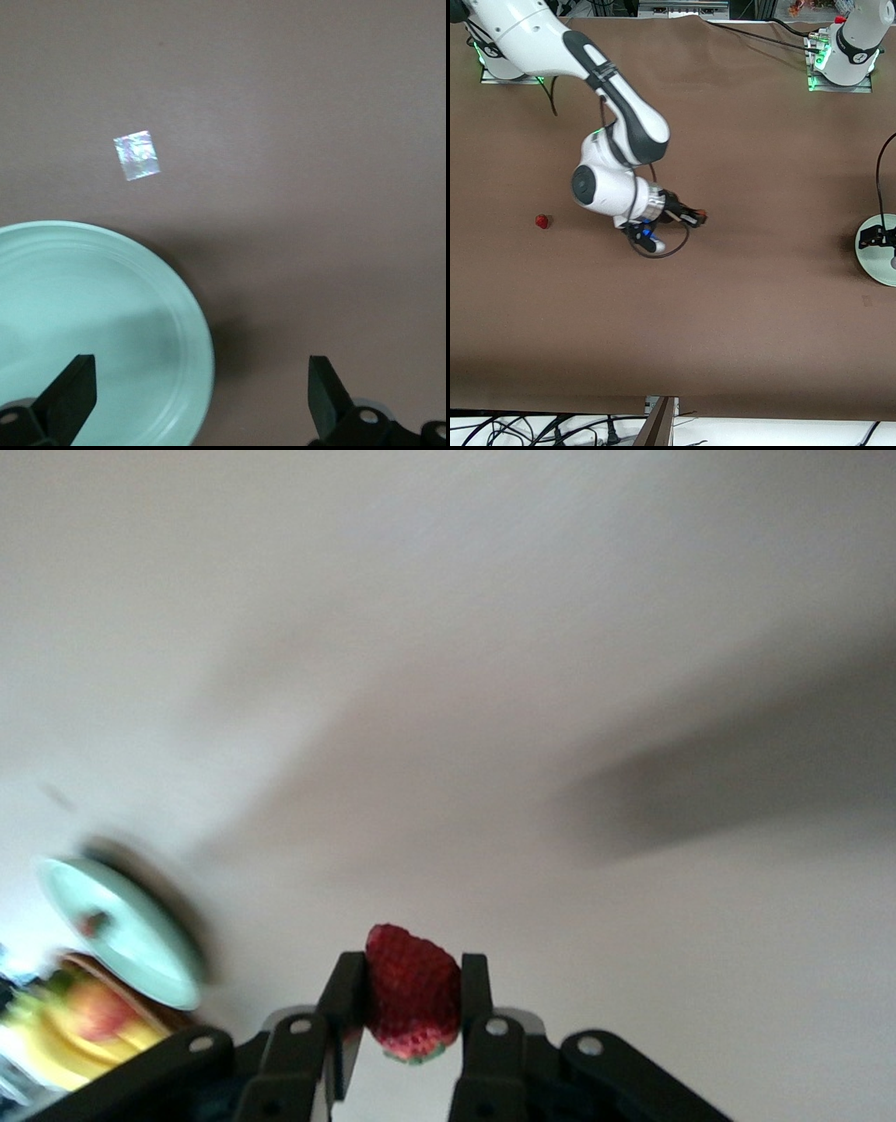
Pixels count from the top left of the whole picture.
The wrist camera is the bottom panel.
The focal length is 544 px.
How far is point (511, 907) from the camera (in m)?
0.279
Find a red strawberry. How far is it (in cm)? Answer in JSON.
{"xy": [413, 993], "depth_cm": 14.1}
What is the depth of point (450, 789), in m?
0.253
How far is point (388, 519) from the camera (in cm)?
19.5
